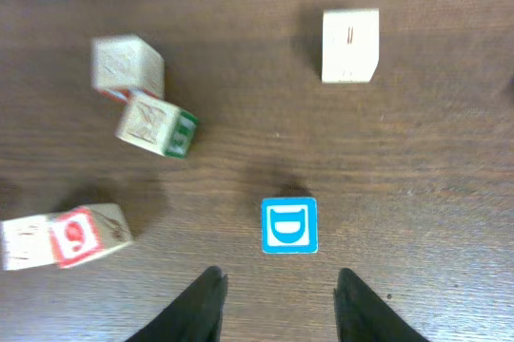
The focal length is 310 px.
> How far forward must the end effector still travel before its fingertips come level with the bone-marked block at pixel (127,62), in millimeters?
125 mm from the fingertips.
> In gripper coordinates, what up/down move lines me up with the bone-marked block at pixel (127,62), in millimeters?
It's 53 mm up in the gripper's frame.
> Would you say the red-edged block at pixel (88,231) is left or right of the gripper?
Left, no doubt.
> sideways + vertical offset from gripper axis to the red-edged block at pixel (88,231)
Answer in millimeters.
The gripper should go 113 mm to the left and 38 mm down.
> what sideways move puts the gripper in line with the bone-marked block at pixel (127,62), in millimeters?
Should be 93 mm to the left.
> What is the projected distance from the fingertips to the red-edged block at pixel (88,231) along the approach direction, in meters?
Around 0.079 m to go.
